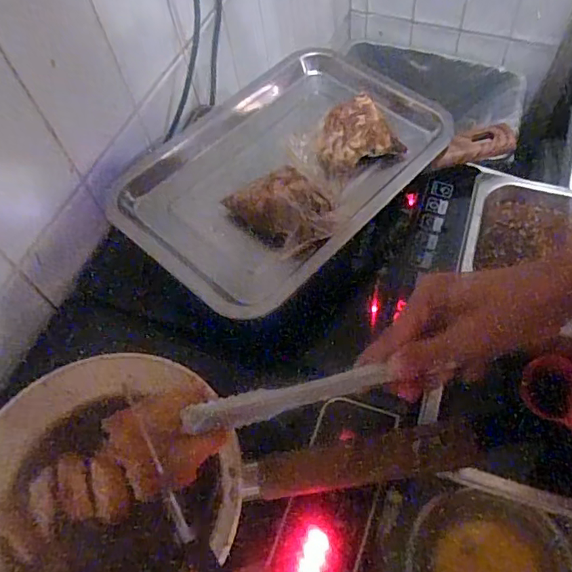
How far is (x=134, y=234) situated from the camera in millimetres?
486

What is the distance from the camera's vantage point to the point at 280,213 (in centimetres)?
46.2

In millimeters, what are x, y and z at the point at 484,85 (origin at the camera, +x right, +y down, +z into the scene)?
(409, -411, 1058)

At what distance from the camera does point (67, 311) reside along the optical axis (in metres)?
0.53

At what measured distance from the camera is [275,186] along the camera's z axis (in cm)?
47.4

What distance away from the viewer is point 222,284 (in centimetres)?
46.7

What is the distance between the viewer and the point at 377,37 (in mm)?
1089

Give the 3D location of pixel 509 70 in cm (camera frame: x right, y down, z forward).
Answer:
(45.2, -43.2, 103.1)

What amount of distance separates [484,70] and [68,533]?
1.05 m

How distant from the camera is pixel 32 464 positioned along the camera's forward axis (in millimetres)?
426

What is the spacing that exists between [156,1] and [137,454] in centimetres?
45.8

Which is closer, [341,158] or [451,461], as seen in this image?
[451,461]

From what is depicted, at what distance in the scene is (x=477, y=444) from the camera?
1.457 ft

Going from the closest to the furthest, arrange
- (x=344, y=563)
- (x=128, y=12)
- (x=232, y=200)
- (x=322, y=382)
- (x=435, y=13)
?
(x=322, y=382), (x=344, y=563), (x=232, y=200), (x=128, y=12), (x=435, y=13)

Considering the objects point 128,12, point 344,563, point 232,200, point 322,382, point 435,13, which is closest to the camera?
point 322,382

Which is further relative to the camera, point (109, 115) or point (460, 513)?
point (109, 115)

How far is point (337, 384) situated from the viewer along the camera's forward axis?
35.3 centimetres

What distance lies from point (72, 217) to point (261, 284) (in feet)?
0.64

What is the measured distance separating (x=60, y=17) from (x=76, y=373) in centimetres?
29.9

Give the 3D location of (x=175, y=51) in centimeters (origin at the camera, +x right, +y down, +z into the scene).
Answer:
(-12.0, -26.2, 60.3)

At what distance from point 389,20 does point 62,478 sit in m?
1.02

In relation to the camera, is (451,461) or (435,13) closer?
(451,461)

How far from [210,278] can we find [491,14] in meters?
0.86
